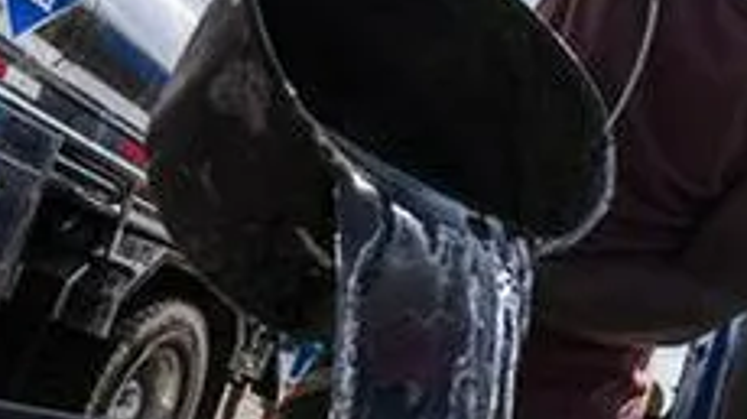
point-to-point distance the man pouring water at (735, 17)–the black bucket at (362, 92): 0.45 metres
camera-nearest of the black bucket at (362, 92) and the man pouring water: The black bucket
